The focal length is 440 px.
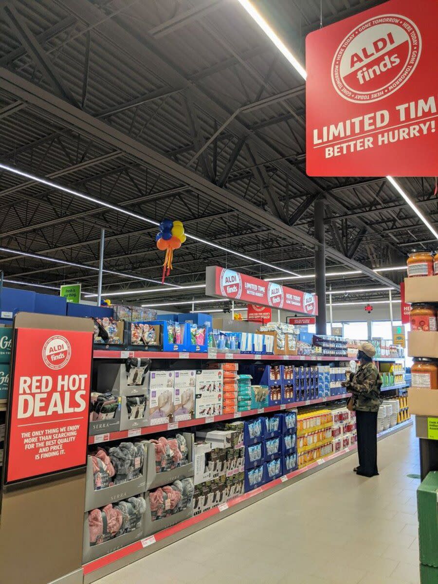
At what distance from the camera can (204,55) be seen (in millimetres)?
6473

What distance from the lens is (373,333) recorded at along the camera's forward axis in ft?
88.5

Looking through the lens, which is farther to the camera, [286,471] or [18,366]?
[286,471]

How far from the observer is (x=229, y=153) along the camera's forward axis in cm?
996

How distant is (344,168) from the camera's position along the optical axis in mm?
2545

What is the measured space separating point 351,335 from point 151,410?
25660 mm

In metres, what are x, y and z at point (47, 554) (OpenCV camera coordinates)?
(-1.09, 1.67, 2.79)

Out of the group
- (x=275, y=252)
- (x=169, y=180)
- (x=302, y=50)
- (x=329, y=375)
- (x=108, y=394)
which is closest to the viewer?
(x=108, y=394)

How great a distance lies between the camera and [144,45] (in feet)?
20.2

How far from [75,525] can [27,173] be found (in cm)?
649

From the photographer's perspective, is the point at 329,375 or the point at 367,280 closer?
the point at 329,375

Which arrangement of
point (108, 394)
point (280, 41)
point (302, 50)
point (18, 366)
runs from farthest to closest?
point (302, 50)
point (280, 41)
point (108, 394)
point (18, 366)

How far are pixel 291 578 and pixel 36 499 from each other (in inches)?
76.2

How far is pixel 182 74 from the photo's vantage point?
6.84 meters

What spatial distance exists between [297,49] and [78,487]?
18.5 ft

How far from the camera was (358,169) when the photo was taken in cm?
248

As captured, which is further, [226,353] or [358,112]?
[226,353]

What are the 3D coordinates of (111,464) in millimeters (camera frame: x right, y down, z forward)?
(-824, 1322, 3369)

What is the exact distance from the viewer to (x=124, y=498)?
3369 millimetres

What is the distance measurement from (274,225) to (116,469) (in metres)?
7.53

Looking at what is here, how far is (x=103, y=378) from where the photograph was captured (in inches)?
142

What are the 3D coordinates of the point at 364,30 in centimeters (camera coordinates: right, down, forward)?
(87, -157, 263)

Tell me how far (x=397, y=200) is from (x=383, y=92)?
10872 millimetres
